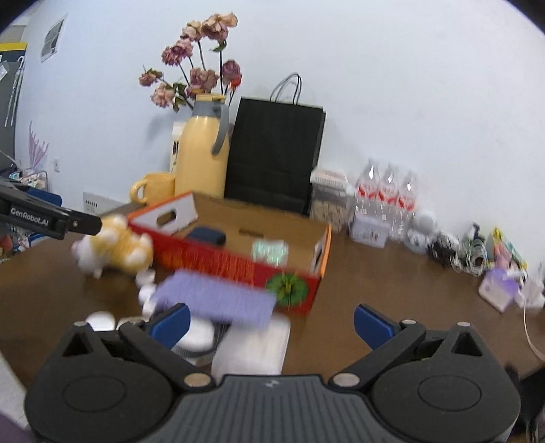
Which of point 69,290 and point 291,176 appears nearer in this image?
point 69,290

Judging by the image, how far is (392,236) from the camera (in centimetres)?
72.0

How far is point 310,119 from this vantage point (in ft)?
1.981

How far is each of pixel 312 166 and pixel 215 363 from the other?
22.49 inches

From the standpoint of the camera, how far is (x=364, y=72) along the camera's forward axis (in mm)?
597

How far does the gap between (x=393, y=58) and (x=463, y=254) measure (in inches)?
25.24

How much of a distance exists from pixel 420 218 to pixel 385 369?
72.7 centimetres

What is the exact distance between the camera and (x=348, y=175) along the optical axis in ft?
2.419

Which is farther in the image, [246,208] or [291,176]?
[291,176]

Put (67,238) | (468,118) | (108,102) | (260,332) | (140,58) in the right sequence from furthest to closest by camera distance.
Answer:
(108,102), (140,58), (468,118), (67,238), (260,332)

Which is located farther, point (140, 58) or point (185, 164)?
point (140, 58)

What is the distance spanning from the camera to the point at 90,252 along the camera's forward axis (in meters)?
0.301

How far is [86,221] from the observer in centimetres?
20.4

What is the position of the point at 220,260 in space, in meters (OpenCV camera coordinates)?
(-0.072, 0.020, 0.342)

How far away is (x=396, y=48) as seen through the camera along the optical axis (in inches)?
20.76

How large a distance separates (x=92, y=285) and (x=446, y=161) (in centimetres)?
92.4

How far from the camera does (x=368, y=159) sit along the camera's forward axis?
701 mm

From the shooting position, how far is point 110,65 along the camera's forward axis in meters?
0.799

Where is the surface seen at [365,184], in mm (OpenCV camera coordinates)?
(270, -180, 694)

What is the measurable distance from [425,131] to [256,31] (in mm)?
639

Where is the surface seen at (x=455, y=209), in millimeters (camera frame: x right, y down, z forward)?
(588, -119, 660)

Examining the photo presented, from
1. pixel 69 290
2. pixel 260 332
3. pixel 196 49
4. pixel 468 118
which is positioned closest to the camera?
pixel 260 332

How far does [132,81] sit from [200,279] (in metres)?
1.043
